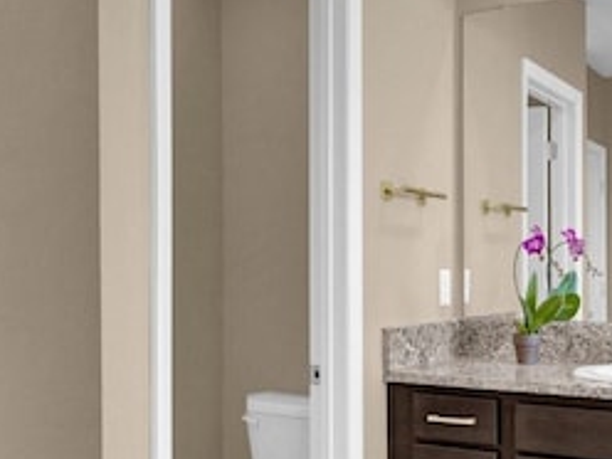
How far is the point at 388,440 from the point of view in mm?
2817

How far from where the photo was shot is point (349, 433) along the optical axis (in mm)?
2620

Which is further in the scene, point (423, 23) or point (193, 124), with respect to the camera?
point (193, 124)

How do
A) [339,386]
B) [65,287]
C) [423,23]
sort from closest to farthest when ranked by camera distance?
[65,287], [339,386], [423,23]

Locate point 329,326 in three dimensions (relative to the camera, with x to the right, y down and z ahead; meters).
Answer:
(0.06, 0.28, 2.61)

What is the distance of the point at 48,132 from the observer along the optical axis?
180cm

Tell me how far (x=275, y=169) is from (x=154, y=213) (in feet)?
5.75

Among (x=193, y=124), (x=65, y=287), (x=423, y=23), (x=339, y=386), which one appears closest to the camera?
(x=65, y=287)

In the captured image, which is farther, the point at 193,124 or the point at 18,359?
the point at 193,124

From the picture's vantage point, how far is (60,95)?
70.4 inches

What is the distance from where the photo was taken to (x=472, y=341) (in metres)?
3.21

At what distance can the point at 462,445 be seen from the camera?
8.85 feet

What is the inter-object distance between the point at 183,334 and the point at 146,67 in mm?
1799

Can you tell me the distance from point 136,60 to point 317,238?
0.94m

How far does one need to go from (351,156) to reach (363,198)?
138mm

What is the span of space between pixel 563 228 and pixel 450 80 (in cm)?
63

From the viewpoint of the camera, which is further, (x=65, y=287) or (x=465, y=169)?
(x=465, y=169)

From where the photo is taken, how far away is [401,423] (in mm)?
2794

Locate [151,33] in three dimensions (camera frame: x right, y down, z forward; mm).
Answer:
(-320, -403, 1889)

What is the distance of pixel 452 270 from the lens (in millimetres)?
3207

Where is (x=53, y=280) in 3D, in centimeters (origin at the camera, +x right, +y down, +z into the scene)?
(-50, 10, 178)

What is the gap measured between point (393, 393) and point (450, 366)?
216 mm

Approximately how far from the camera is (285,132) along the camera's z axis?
11.8 feet
